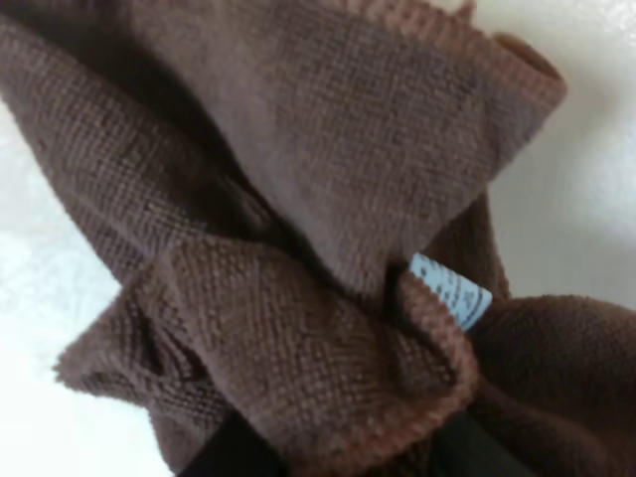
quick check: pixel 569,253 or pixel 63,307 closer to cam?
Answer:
pixel 569,253
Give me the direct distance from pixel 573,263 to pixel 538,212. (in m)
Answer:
about 0.02 m
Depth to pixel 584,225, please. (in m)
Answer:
about 0.18 m
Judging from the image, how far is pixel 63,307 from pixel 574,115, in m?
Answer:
about 0.18 m
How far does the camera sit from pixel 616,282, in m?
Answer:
about 0.18 m
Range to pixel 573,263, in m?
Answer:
about 0.18 m
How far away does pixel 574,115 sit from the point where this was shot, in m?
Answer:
about 0.16 m
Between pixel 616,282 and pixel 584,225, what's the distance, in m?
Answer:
about 0.02 m
